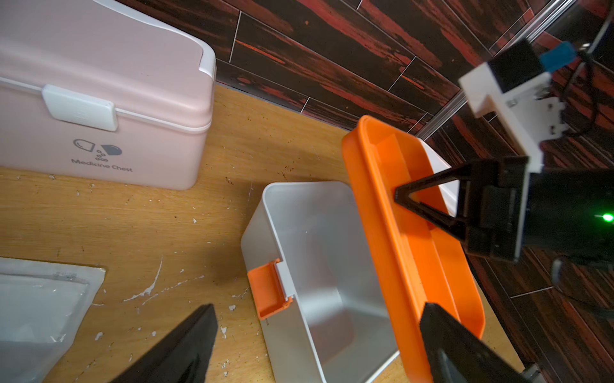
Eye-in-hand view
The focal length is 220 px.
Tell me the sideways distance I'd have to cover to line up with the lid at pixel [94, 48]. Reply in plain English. Relative to the jaws, the side-to-side position of the lid at pixel [94, 48] is 21.3 centimetres left.
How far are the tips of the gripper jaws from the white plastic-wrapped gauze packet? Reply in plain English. The white plastic-wrapped gauze packet sits 28.7 centimetres from the gripper's fingertips.
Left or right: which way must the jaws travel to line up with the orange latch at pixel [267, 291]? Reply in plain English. To line up with the orange latch at pixel [267, 291], the gripper must shift left.
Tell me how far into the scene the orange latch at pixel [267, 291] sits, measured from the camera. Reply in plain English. Along the camera's viewing axis, the orange latch at pixel [267, 291] is 21.4 centimetres out.
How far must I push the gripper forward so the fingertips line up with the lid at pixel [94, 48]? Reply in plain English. Counting only the direction the gripper points, the lid at pixel [94, 48] is ahead of the jaw tips by 18.4 centimetres.
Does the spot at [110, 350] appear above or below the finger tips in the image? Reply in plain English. In the image, the spot at [110, 350] is below the finger tips.
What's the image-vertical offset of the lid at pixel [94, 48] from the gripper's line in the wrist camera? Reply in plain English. In the gripper frame, the vertical correction needed to align with the lid at pixel [94, 48] is 11.2 centimetres up.
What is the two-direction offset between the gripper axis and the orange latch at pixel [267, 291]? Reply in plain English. To line the gripper up with the orange latch at pixel [267, 291] in its own frame, it should move 4.7 centimetres left and 9.0 centimetres down.
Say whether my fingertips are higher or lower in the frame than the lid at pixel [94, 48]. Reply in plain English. In the frame, the fingertips appear lower than the lid at pixel [94, 48].
